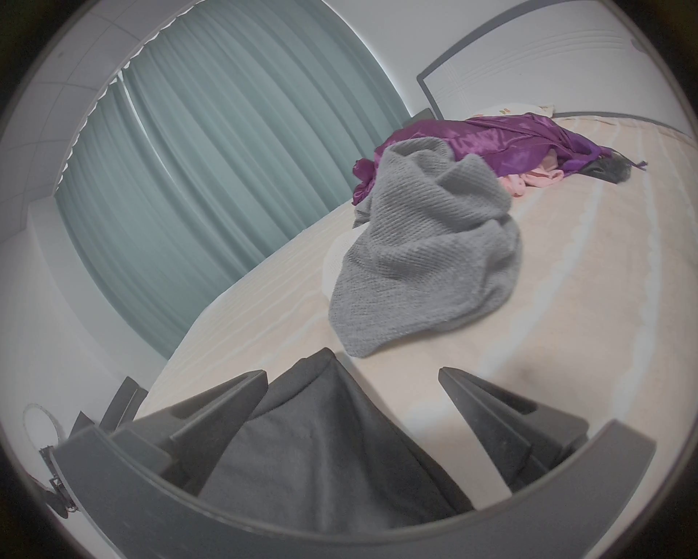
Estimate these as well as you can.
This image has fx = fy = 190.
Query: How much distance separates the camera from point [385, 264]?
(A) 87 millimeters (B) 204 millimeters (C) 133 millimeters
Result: C
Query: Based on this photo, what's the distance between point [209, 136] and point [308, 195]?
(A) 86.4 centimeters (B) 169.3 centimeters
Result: A
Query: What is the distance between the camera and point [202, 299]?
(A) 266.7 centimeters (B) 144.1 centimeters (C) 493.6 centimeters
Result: B
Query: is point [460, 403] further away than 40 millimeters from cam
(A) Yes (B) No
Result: A
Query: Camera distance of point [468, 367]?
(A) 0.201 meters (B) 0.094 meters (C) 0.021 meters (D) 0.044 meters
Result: B
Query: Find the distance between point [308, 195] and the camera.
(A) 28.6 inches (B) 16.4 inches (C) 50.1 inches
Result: C
